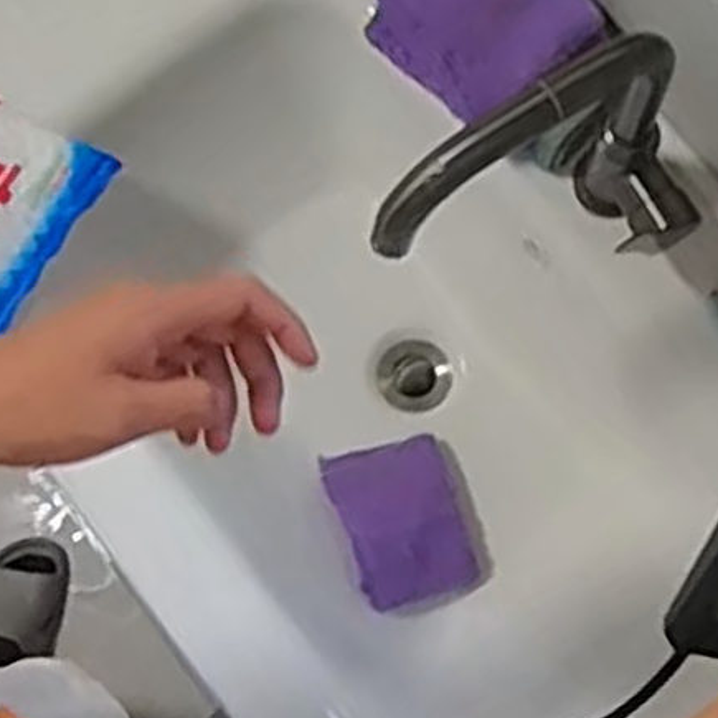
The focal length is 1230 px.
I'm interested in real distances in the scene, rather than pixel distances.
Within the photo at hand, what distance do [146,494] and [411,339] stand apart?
9.26 inches

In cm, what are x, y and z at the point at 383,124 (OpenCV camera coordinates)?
(1.9, -17.8, 94.5)

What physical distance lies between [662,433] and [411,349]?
8.53 inches

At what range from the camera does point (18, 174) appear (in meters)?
0.84

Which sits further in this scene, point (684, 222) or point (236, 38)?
point (236, 38)

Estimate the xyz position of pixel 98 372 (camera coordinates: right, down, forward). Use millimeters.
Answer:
(-95, 5, 455)

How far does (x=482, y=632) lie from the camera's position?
2.863 ft

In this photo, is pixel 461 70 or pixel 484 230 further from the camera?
pixel 484 230

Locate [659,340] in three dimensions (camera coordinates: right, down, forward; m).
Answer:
(0.205, -0.012, 0.835)

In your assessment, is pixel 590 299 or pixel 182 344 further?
pixel 590 299

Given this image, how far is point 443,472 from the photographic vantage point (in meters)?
0.91

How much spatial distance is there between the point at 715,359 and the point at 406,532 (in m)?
0.25

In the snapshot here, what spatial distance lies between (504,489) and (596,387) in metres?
0.11

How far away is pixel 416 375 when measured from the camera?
37.86 inches

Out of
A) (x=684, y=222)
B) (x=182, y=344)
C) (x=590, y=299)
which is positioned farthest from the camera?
(x=590, y=299)

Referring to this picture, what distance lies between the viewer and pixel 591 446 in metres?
0.87

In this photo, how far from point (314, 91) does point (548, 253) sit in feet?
0.71

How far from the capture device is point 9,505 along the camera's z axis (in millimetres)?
1584

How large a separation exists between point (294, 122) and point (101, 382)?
0.52 metres

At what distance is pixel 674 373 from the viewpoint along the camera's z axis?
0.83 m

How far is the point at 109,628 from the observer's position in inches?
60.12

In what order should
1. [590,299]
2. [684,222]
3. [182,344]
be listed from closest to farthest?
[182,344] → [684,222] → [590,299]

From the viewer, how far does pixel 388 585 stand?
885 millimetres
